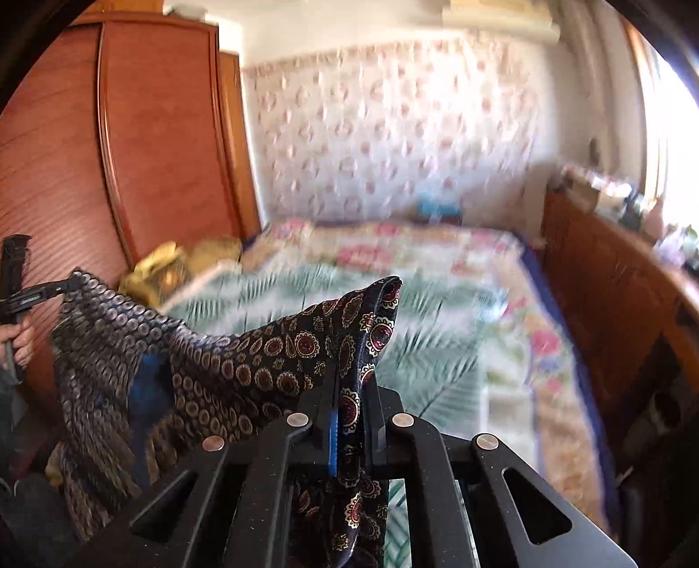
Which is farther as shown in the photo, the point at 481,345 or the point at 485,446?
the point at 481,345

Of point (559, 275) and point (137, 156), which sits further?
point (559, 275)

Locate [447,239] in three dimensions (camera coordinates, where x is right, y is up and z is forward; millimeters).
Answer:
(504, 232, 1354)

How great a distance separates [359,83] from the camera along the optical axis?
1727mm

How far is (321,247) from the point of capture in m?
1.42

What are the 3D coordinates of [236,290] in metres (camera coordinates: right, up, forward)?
(-0.229, -0.012, 0.527)

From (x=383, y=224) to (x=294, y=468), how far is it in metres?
1.60

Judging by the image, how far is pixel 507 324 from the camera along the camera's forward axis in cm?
75.5

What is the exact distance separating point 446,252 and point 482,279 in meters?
0.28

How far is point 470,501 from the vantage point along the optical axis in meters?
0.05

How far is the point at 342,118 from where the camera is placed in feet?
6.28

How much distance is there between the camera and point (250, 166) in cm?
224.2

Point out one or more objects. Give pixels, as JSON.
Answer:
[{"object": "bed", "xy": [439, 350]}, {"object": "patterned garment", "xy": [244, 359]}]

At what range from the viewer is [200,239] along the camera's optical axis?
49.78 inches

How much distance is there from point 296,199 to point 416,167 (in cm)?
109.6

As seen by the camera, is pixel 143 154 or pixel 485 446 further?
pixel 143 154

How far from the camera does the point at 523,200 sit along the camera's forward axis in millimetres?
1768

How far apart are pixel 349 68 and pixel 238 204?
140.0 cm
